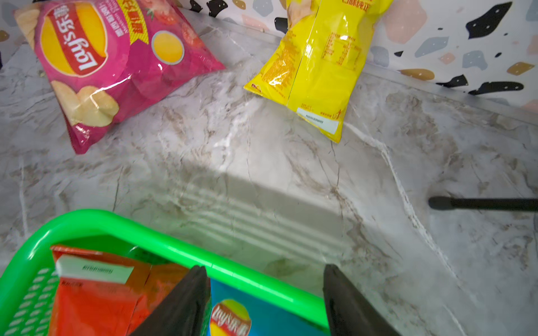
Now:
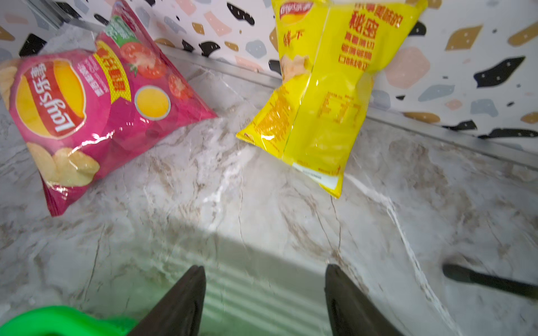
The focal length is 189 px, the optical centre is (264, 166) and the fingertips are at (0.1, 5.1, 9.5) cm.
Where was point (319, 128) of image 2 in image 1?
[322, 70]
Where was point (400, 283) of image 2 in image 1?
[391, 214]
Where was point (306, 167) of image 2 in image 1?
[310, 111]
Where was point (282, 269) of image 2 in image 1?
[285, 202]
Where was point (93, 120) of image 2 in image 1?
[114, 60]
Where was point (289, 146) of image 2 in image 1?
[294, 90]
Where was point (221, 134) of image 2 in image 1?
[229, 87]
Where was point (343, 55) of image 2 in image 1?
out of view
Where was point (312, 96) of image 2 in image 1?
[317, 38]
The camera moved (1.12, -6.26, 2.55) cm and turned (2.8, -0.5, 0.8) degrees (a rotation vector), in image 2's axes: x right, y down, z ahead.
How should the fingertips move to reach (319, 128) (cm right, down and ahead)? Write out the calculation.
In image 1: (322, 70)
Lens distortion: small, but non-square pixels can throw off triangulation
Depth ~ 22.2 cm
Right of the camera ~ 6.4 cm
Down from the camera ~ -4.2 cm
From the fingertips = (right, down, depth) - fingertips = (6.4, -4.2, 22.2) - (0.1, 5.1, 9.5) = (6.3, -9.3, 12.7) cm
Between the fingers? no
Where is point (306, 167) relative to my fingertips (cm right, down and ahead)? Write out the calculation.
In image 1: (310, 111)
Lens distortion: small, but non-square pixels can throw off triangulation
Depth ~ 24.9 cm
Right of the camera = (x - centre x) * depth / focal length = (306 - 264) * 24.9 / 189 = 5.5 cm
Down from the camera = (y - centre y) * depth / focal length = (167 - 166) * 24.9 / 189 = 0.1 cm
From the fingertips = (right, down, depth) - fingertips = (5.5, 0.1, 24.9) - (0.1, 5.1, 9.5) = (5.4, -5.0, 15.4) cm
Between the fingers? no
